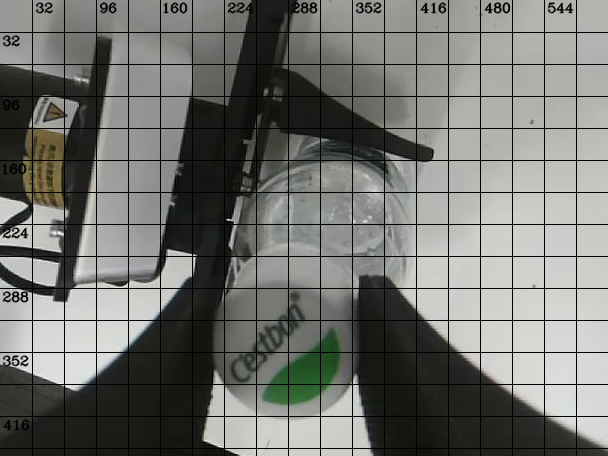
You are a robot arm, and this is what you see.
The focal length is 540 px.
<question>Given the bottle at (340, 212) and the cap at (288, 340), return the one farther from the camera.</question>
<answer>bottle</answer>
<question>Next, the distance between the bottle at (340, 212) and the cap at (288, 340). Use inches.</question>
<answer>2.3</answer>
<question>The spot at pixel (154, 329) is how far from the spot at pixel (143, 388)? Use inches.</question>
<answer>0.7</answer>
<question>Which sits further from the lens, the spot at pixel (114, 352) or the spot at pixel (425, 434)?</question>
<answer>spot at pixel (114, 352)</answer>
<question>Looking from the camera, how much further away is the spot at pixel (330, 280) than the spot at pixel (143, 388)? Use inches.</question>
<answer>1.3</answer>
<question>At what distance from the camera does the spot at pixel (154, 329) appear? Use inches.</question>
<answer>3.7</answer>
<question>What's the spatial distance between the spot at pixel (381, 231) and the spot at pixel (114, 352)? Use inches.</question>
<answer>9.5</answer>
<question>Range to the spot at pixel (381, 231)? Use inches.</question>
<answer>6.3</answer>
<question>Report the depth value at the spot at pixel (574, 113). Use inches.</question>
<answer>9.9</answer>
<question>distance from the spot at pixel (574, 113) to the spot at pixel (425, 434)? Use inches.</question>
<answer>8.9</answer>
